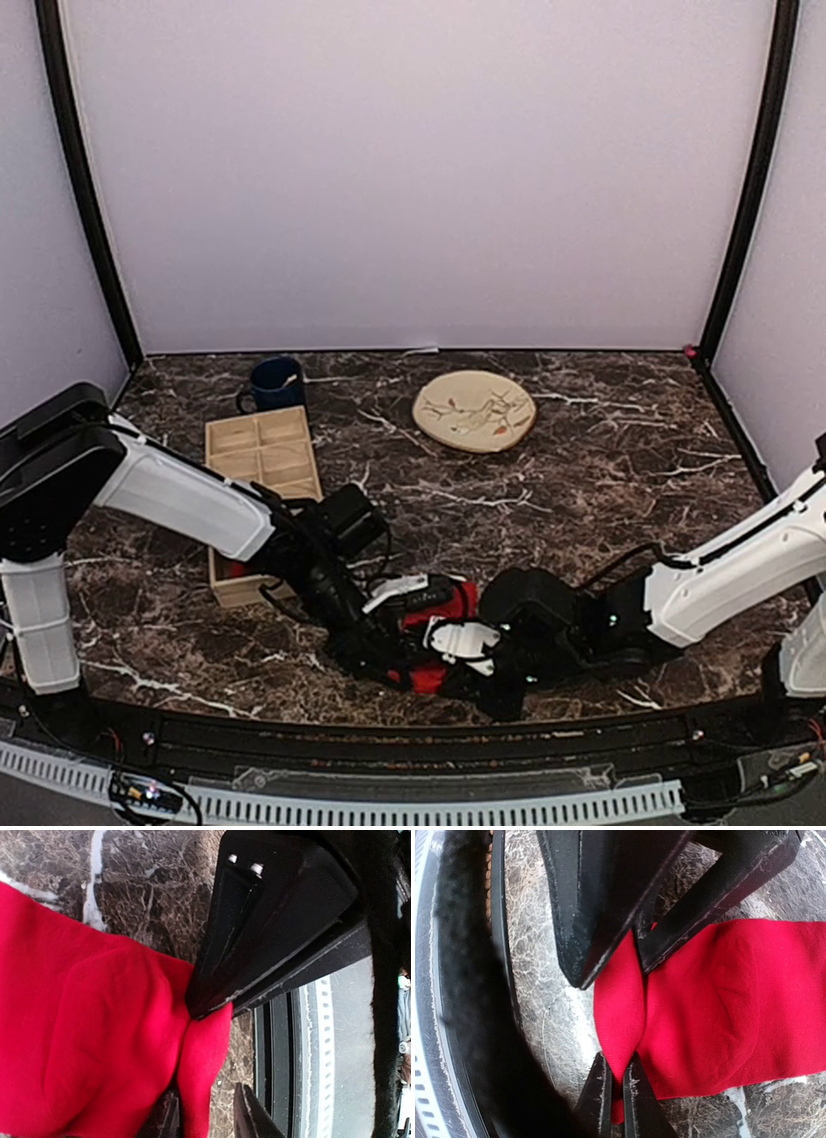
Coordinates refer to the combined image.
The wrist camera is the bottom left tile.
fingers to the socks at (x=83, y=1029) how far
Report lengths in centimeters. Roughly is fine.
approx 5 centimeters
